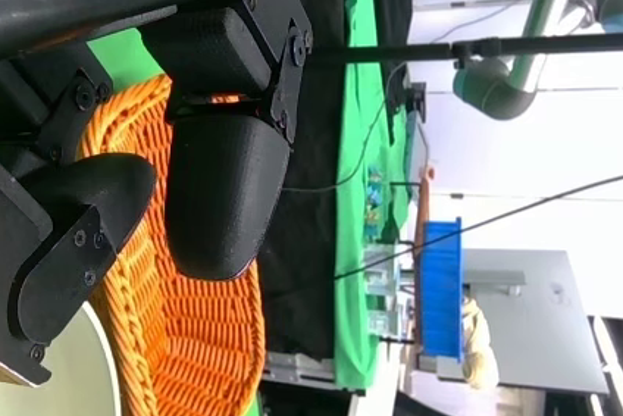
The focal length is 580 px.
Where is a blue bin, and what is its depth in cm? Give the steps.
Location: (441, 260)
Endpoints: (441, 222), (441, 354)
Size in the image = 354 − 222 = 132 px
Physical size ≈ 25.8 cm
Distance from the camera = focal length × physical size ÷ size in the image = 580 × 25.8 ÷ 132 = 113.4 cm
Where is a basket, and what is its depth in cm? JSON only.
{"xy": [185, 334], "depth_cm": 51.9}
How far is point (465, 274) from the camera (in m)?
1.570
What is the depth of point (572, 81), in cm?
189.9
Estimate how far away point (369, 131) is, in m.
1.035
